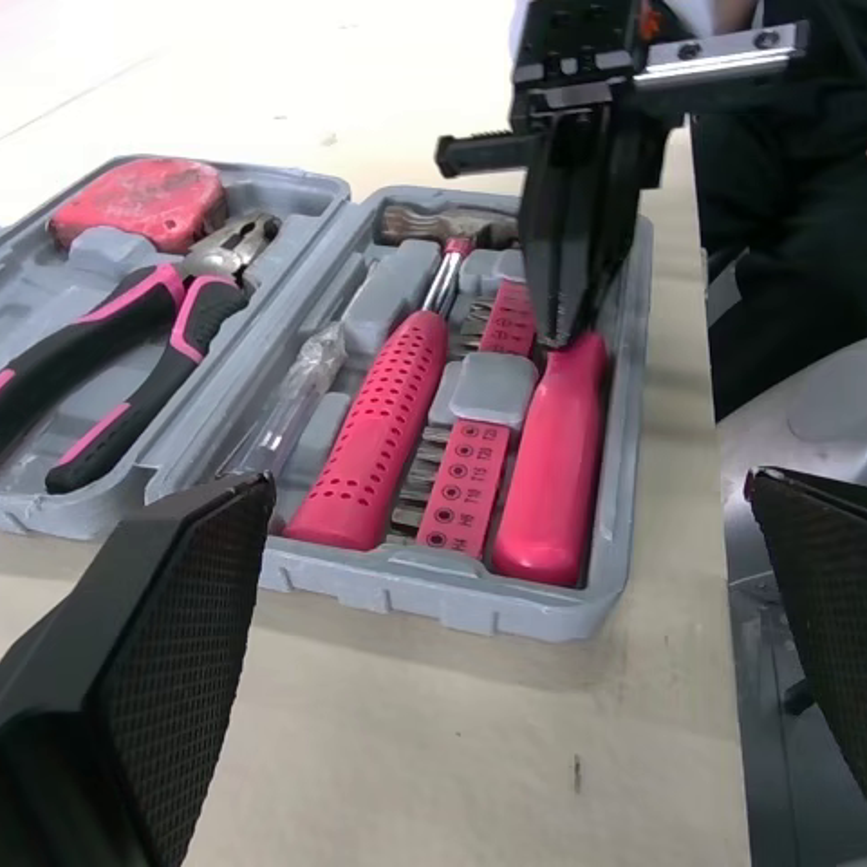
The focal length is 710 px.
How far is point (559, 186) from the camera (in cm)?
20.9
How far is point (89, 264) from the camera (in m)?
0.28
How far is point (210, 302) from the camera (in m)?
0.24
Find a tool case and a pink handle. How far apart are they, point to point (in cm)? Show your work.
Tool case: pixel (0, 288), depth ~ 26.5 cm
Pink handle: pixel (542, 533), depth ~ 16.8 cm
Difference in the image plane ~ 20.8 cm
Depth difference = 26.5 - 16.8 = 9.7 cm
Straight-line distance = sqrt(difference in the image plane**2 + depth difference**2) = sqrt(20.8**2 + 9.7**2) = 23.0 cm
